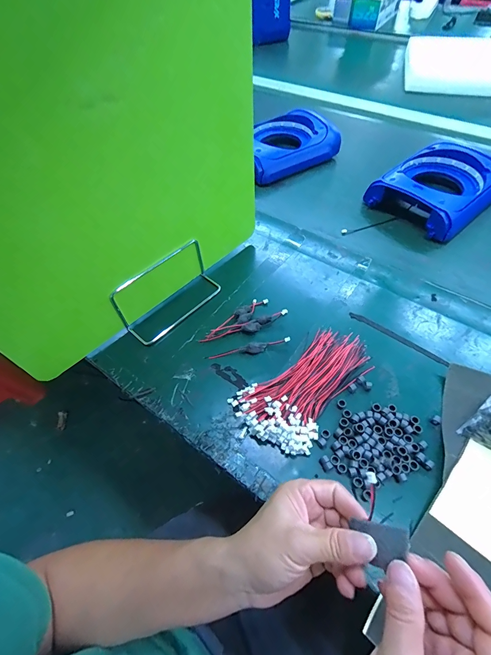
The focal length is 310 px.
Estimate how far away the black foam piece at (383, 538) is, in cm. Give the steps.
Endpoints: (351, 529), (404, 529)
Actual size ≈ 3.7 cm
Size in pixels = 404 - 351 = 53 px
Depth = focal length · actual size / size in pixels = 310 · 3.7 / 53 = 21.6 cm
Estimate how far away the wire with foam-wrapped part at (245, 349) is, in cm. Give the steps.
Endpoints: (208, 359), (290, 338)
Actual size ≈ 11.7 cm
Size in pixels = √((290 - 208)² + (359 - 338)²) = 85 px
Depth = focal length · actual size / size in pixels = 310 · 11.7 / 85 = 42.7 cm
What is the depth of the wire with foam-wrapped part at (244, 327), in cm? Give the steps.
Endpoints: (200, 339), (285, 315)
Actual size ≈ 12.8 cm
Size in pixels = √((285 - 200)² + (339 - 315)²) = 88 px
Depth = focal length · actual size / size in pixels = 310 · 12.8 / 88 = 45.1 cm
